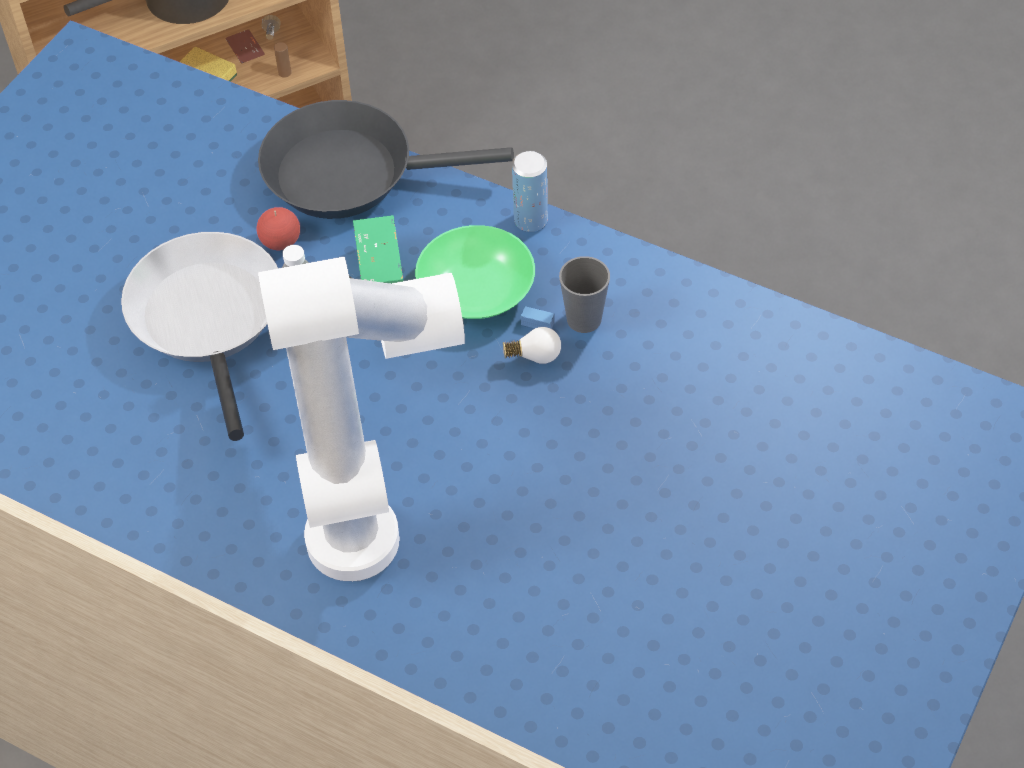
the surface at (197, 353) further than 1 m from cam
Yes

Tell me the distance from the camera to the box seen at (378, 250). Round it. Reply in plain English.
In camera coordinates, the box seen at (378, 250) has a depth of 2.8 m.

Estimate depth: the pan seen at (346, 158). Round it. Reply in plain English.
The z-distance from the camera to the pan seen at (346, 158) is 3.0 m.

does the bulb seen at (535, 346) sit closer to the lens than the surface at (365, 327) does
No

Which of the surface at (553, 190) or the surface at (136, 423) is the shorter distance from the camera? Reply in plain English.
Between the surface at (553, 190) and the surface at (136, 423), the one closer to the camera is the surface at (136, 423).

